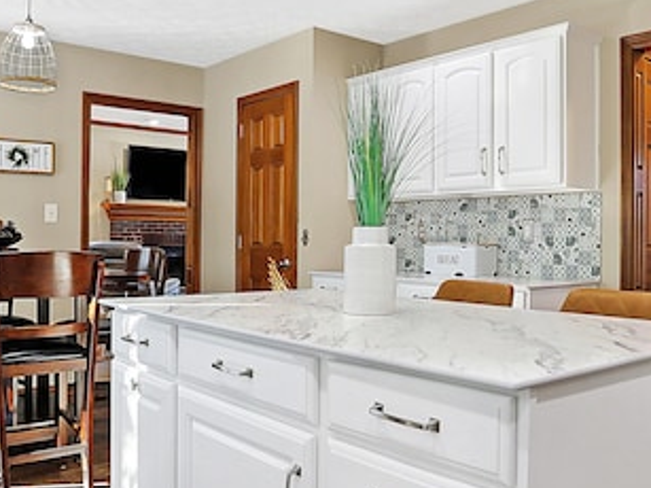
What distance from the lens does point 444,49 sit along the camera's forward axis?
4.66 meters

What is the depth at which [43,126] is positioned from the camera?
5.10m

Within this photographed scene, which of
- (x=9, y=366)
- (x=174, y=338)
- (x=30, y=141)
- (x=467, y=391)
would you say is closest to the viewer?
(x=467, y=391)

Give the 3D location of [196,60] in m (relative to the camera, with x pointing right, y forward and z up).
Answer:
(-1.00, 5.66, 1.42)

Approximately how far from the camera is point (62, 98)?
17.0 ft

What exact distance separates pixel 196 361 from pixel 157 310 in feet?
0.82

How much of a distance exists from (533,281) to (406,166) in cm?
117

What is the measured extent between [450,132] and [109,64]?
2.72 metres

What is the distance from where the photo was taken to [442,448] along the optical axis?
1188mm

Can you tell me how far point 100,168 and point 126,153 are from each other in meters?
0.35

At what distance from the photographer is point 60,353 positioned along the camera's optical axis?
3.13 meters

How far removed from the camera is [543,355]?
1.28 meters

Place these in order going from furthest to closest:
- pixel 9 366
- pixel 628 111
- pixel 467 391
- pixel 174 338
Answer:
pixel 628 111 → pixel 9 366 → pixel 174 338 → pixel 467 391

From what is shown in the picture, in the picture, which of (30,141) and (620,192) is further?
(30,141)

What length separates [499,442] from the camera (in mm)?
1103

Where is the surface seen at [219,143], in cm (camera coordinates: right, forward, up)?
(-83, 571, 79)

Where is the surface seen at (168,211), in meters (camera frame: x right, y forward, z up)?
(-1.88, 8.71, 0.39)

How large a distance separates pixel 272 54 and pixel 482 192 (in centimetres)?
196

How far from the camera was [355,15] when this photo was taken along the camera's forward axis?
4.51 m

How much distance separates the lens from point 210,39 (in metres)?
5.06

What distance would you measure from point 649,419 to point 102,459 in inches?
114

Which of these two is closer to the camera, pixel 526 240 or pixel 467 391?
pixel 467 391

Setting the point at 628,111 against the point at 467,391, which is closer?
the point at 467,391
